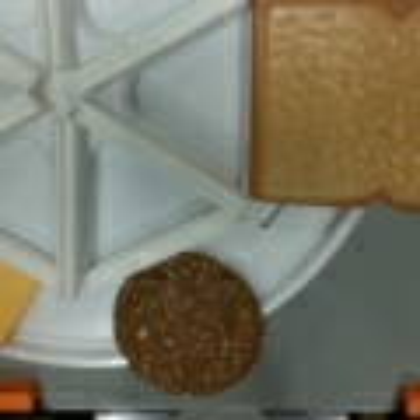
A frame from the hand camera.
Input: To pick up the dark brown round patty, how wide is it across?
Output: 2.8 in
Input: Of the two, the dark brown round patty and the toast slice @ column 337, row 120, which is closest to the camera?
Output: The toast slice
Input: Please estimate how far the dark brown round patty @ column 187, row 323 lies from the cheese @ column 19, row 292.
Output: 3.1 in
